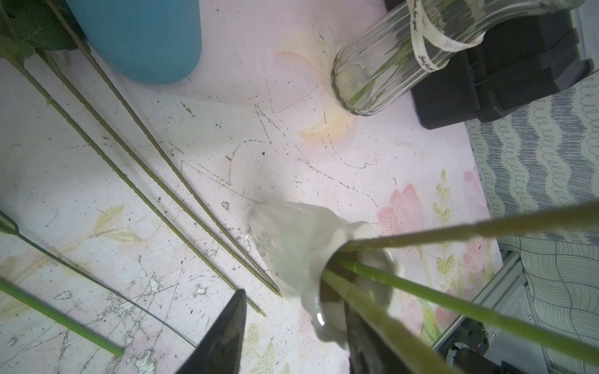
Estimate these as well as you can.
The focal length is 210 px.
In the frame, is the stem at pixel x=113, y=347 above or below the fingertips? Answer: In the frame, the stem at pixel x=113, y=347 is below the fingertips.
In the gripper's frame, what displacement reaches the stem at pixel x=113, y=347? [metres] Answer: The fingertips will meet the stem at pixel x=113, y=347 after a gripper-frame move of 0.168 metres to the left, 0.128 metres down and 0.046 metres forward.
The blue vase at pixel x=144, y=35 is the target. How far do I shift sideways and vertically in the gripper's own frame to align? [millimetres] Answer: The gripper should go 115 millimetres to the left and 109 millimetres up.
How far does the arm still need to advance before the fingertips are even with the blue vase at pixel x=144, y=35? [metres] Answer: 0.128 metres more.
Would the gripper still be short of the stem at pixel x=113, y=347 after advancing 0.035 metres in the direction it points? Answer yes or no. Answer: Yes
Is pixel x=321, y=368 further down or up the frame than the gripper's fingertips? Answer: Pixel x=321, y=368 is further down in the frame.
